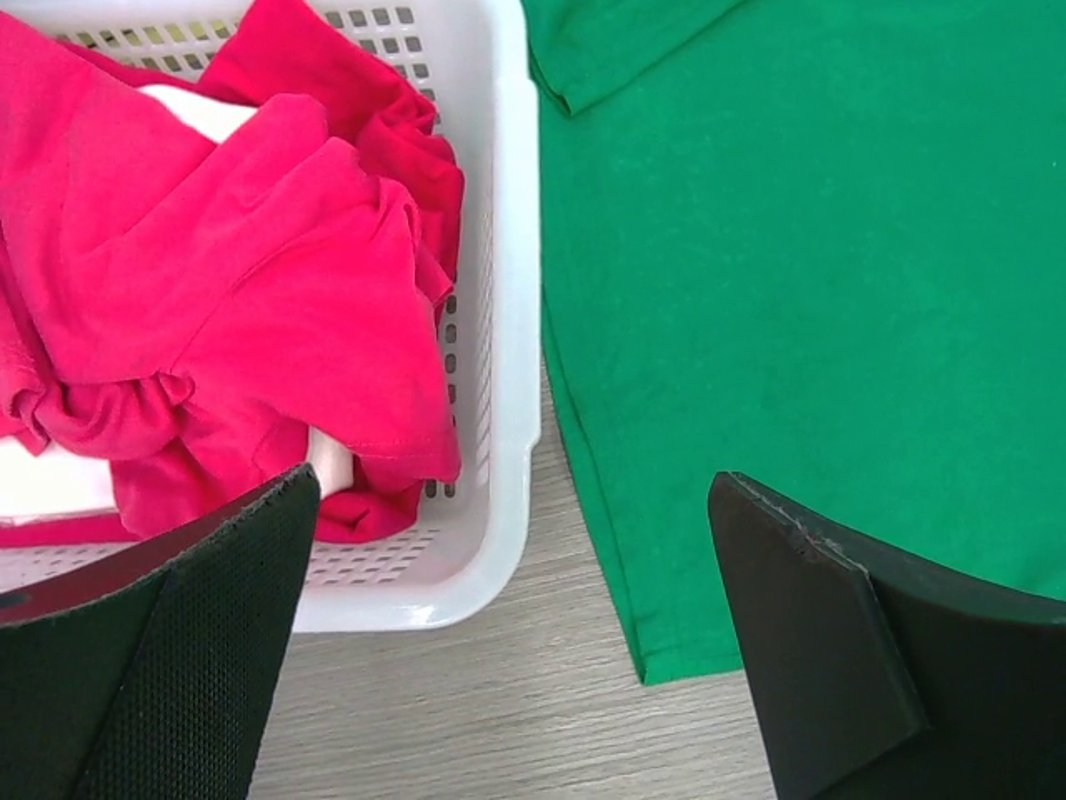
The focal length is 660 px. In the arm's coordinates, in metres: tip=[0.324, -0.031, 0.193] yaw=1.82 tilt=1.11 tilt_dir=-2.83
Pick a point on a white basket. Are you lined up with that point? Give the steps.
White basket: at (430, 575)
Going straight down, the gripper lands at: (565, 521)
Error right in the picture ≈ -0.042 m
Error up in the picture ≈ -0.022 m
Picture right, in the arm's axes = (cos(yaw), sin(yaw)) = (cos(1.82), sin(1.82)) = (-0.247, 0.969)
Picture up, in the arm's axes = (-sin(yaw), cos(yaw)) = (-0.969, -0.247)
Move = error right × picture right + error up × picture up = -0.042 × (-0.247, 0.969) + (-0.022) × (-0.969, -0.247) = (0.032, -0.035) m
Goal = tip + move = (0.324, -0.031) + (0.032, -0.035) = (0.356, -0.066) m
Distance to move = √(0.032² + (-0.035)²) = 0.047 m
Lined up (within 0.02 m)? 0.047 ≥ 0.02, so no
